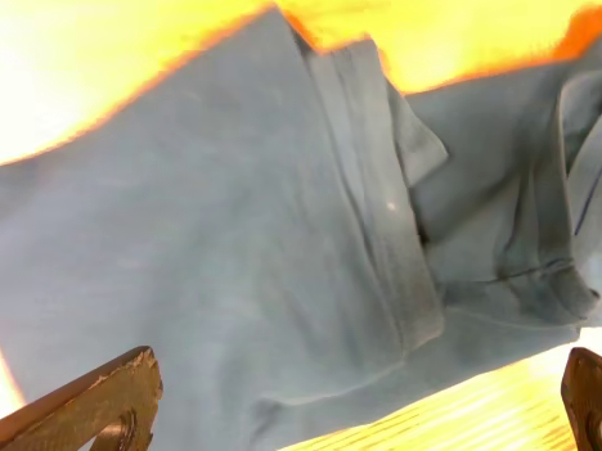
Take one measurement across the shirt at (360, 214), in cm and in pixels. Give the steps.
True size: about 21.8 cm
Edge pixels: (316, 53), (411, 401)
Size in pixels = sqrt((411 - 316)^2 + (401 - 53)^2) = 361 px
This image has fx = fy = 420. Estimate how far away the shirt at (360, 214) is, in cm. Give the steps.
Depth = focal length * true size / size in pixels = 420 * 21.8 / 361 = 25.4 cm
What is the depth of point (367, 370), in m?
0.251
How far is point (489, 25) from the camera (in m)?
0.268
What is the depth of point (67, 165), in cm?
20.1
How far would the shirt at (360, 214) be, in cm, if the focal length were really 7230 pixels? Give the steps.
Depth = focal length * true size / size in pixels = 7230 * 21.8 / 361 = 436.6 cm
